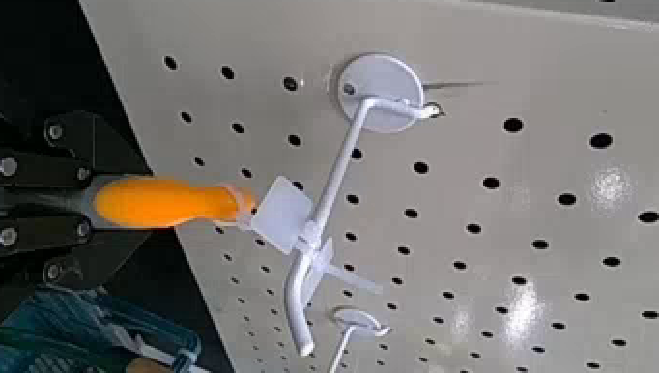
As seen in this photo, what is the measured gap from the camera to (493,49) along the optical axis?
137mm

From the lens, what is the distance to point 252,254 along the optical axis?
27.3 centimetres

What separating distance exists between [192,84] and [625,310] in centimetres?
22.7

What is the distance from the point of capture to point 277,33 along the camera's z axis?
0.159 m

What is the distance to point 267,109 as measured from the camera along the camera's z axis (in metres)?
0.186

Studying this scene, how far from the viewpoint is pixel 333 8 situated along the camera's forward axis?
146mm

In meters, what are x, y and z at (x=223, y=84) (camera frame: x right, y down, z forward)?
(-0.047, -0.045, 0.185)

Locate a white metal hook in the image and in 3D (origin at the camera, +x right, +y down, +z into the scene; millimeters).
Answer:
[337,169], at (2, -5, 133)

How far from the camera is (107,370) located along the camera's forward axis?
26.0cm

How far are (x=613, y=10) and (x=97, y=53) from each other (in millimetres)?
233

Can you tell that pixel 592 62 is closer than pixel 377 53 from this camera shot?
Yes

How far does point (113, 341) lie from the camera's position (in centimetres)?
48.5

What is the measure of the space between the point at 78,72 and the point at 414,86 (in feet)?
0.653

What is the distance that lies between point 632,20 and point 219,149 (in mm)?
173

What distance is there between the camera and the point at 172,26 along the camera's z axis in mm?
173

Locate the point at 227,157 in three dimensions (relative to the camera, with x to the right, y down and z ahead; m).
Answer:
(-0.053, -0.015, 0.217)

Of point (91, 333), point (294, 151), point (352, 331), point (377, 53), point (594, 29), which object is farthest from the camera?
point (91, 333)

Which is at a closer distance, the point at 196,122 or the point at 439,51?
the point at 439,51
